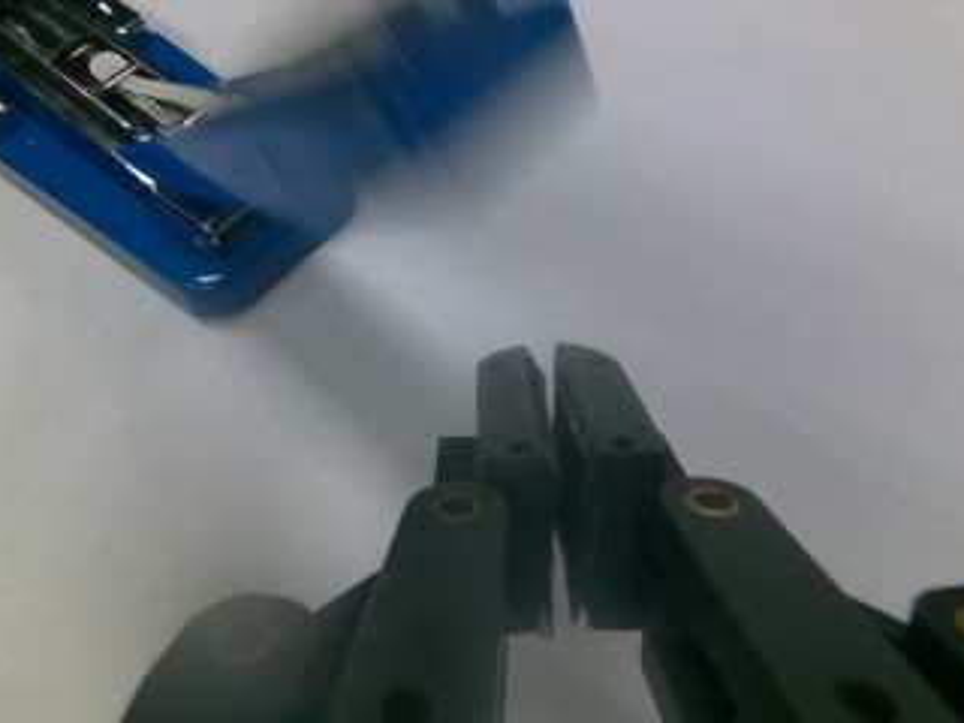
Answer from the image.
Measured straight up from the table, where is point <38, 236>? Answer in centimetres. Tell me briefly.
It's 0.0 centimetres up.
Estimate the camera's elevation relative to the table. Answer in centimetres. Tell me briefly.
The camera is at 12.6 centimetres.
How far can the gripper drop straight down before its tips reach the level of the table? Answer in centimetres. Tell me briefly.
The drop is 2.3 centimetres.
